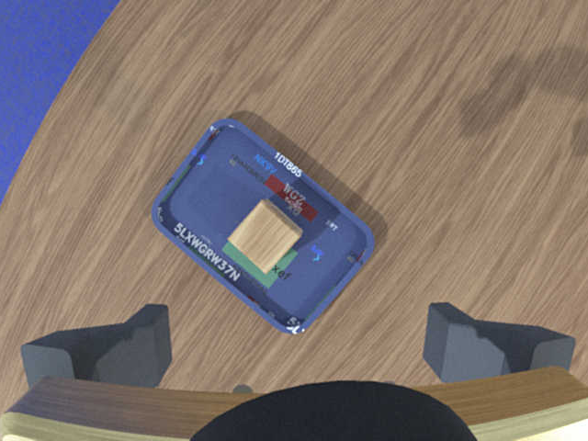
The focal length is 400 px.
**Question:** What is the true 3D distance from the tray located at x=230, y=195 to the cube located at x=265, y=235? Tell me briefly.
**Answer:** approx 52 millimeters

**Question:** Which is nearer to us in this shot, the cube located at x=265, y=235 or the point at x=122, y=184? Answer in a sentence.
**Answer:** The cube located at x=265, y=235 is nearer.

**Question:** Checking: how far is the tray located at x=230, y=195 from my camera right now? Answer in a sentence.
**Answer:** I'd estimate 286 millimeters.

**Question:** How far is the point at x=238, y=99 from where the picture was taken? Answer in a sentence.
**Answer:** I'd estimate 283 millimeters.

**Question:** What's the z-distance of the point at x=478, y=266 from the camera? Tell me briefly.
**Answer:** Roughly 282 millimeters.

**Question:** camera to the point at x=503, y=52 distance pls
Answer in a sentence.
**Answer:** The camera is 267 millimeters from the point at x=503, y=52.

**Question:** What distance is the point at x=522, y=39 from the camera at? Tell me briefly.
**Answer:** About 265 millimeters.

